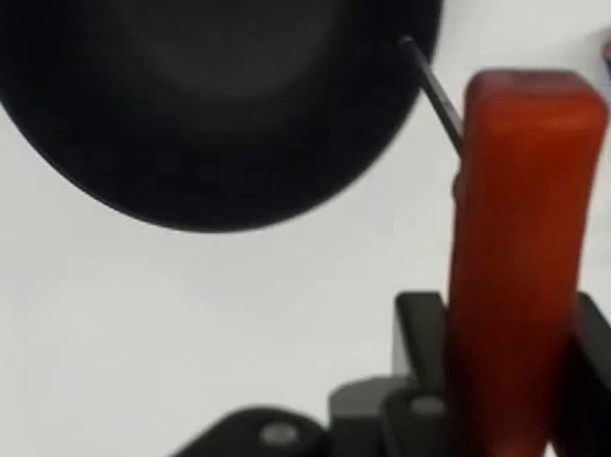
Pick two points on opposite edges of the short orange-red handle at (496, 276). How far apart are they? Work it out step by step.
Real size ≈ 1.9 cm
Edge pixels: (449, 271), (578, 286)
Size in the image = √((578 − 449)² + (286 − 271)²) = 130 px
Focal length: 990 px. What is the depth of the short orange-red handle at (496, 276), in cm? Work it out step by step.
Distance from the camera = focal length × real size ÷ size in the image = 990 × 1.9 ÷ 130 = 14.5 cm
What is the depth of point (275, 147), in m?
0.429
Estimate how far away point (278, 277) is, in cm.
47.3
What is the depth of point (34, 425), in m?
0.521
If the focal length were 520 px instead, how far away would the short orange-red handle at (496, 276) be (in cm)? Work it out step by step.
Distance from the camera = focal length × real size ÷ size in the image = 520 × 1.9 ÷ 130 = 7.6 cm
